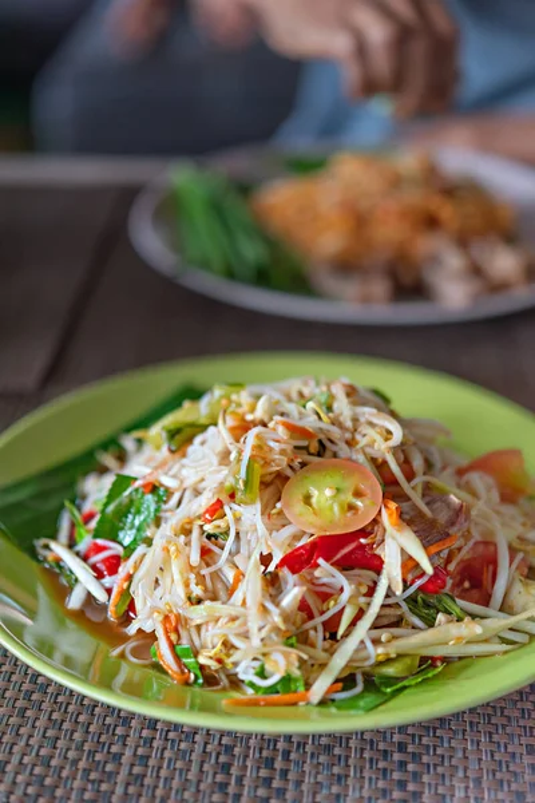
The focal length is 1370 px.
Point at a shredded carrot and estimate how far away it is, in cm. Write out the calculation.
Pixel: (276, 699)
Endpoints: (224, 704), (339, 691)
Size in pixels = √((339 − 224)² + (704 − 691)²) = 116 px
Physical size ≈ 4.8 cm
Depth = focal length × physical size / size in pixels = 1370 × 4.8 / 116 = 56.7 cm
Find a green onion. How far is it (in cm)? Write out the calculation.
Pixel: (248, 483)
Endpoints: (242, 503), (254, 461)
Size in pixels = √((254 − 242)² + (503 − 461)²) = 44 px
Physical size ≈ 2.0 cm
Depth = focal length × physical size / size in pixels = 1370 × 2.0 / 44 = 62.3 cm
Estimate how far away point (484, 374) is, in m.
0.903
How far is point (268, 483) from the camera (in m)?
0.628
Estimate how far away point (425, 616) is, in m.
0.612
